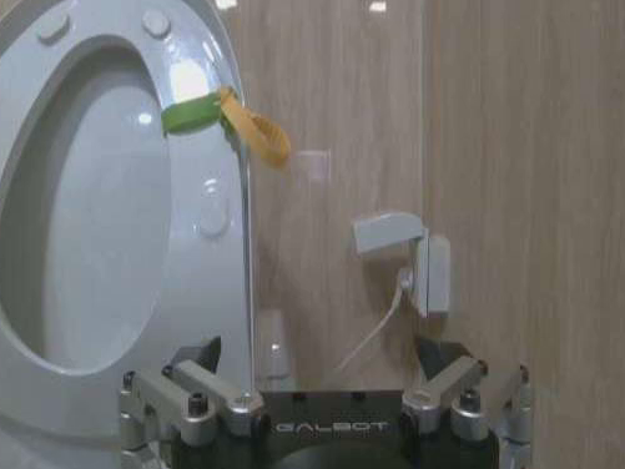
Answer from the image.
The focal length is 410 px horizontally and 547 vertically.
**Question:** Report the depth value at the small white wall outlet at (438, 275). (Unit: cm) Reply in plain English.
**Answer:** The z-distance from the camera to the small white wall outlet at (438, 275) is 64.9 centimeters.

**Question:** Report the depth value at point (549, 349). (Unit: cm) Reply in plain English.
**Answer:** The z-distance from the camera to point (549, 349) is 40.3 centimeters.

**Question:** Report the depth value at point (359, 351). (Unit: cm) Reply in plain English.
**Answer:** The z-distance from the camera to point (359, 351) is 80.3 centimeters.

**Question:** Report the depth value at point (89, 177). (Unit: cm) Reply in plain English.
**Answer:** The z-distance from the camera to point (89, 177) is 50.7 centimeters.

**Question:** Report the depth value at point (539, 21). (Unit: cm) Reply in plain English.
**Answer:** The z-distance from the camera to point (539, 21) is 42.4 centimeters.

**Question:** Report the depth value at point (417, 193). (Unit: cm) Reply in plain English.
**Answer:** The z-distance from the camera to point (417, 193) is 80.4 centimeters.

